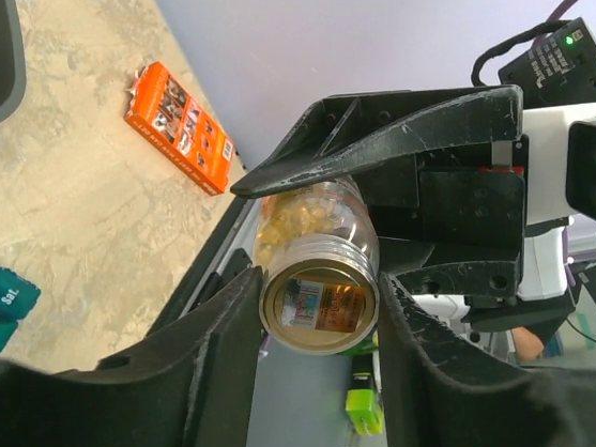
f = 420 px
Q: how far are the fingertips from the bottle (inches)? Digits only. 0.7
